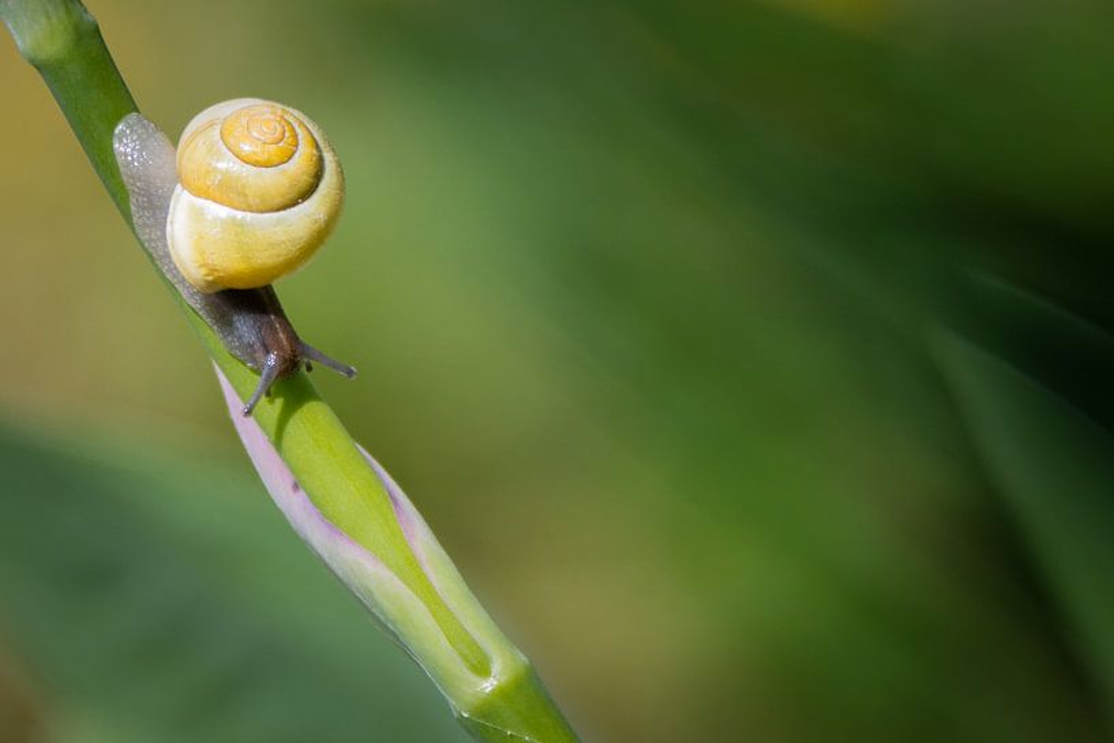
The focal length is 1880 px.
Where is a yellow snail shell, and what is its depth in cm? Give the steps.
Pixel: (251, 195)
Edges: (209, 291), (289, 108)
Size in pixels = √((289 − 209)² + (291 − 108)²) = 200 px
True size ≈ 1.9 cm
Depth = focal length × true size / size in pixels = 1880 × 1.9 / 200 = 17.9 cm
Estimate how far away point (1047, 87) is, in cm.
15.3
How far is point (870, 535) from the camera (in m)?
0.185
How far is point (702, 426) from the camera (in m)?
0.180
